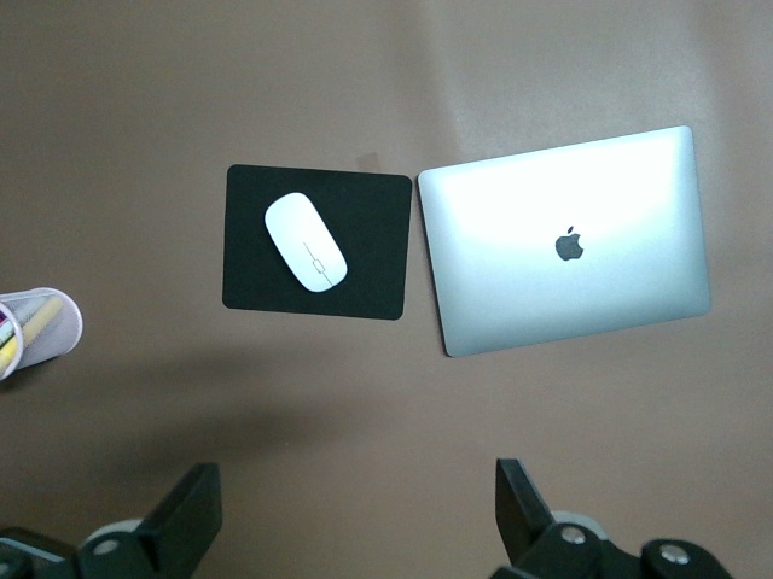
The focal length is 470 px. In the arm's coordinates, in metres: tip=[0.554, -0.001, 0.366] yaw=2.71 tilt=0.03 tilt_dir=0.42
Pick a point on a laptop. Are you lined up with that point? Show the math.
Laptop: at (568, 241)
Spot straight below the gripper: (388, 312)
Gap right in the image: about 0.200 m
Gap up in the image: about 0.077 m
Image right, in the arm's axes = (cos(yaw), sin(yaw)) = (cos(2.71), sin(2.71)) = (-0.908, 0.418)
Image up, in the arm's axes = (-sin(yaw), cos(yaw)) = (-0.418, -0.908)
Move = gap right * image right + gap up * image up = 0.200 * (-0.908, 0.418) + 0.077 * (-0.418, -0.908) = (-0.214, 0.014) m
Goal = tip + move = (0.554, -0.001) + (-0.214, 0.014) = (0.340, 0.013) m
Distance to move = sqrt((-0.214)^2 + 0.014^2) = 0.214 m
Lined up (within 0.02 m)? 0.214 >= 0.02, so no
